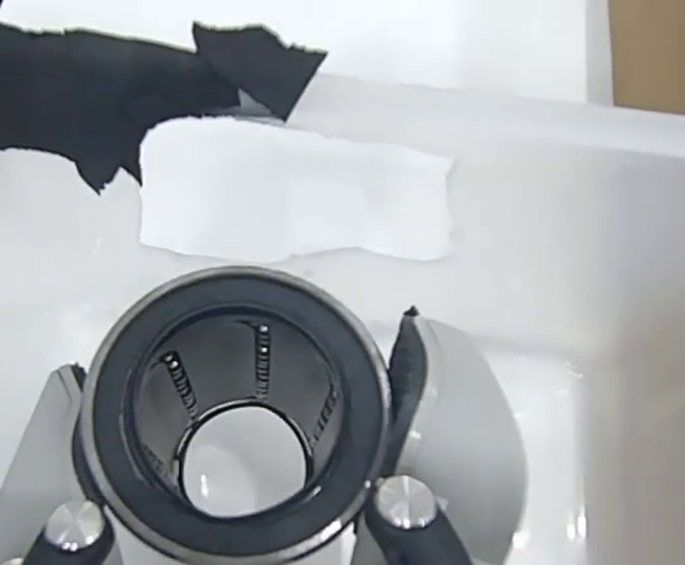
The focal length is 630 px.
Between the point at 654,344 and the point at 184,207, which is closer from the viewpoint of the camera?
the point at 184,207

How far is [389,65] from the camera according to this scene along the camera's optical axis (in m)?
0.256

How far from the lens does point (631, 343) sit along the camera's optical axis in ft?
0.613

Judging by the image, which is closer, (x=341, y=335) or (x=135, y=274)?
(x=341, y=335)

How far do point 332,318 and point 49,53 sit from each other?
0.227 feet

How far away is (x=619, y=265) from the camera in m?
0.163

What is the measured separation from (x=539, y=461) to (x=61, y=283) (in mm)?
158

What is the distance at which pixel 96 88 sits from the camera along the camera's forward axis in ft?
0.381

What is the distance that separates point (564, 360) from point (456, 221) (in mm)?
82

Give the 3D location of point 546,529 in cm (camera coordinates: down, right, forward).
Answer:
(7.5, 6.1, 18.8)

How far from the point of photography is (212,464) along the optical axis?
18.2 centimetres

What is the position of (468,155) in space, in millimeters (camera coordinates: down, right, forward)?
(-24, 24, 130)

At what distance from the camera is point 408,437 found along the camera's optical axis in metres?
0.100

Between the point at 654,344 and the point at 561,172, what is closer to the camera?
the point at 561,172

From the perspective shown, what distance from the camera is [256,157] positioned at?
13.1 centimetres

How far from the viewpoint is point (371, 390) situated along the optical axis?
10.7cm

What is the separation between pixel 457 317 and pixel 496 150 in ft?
0.254
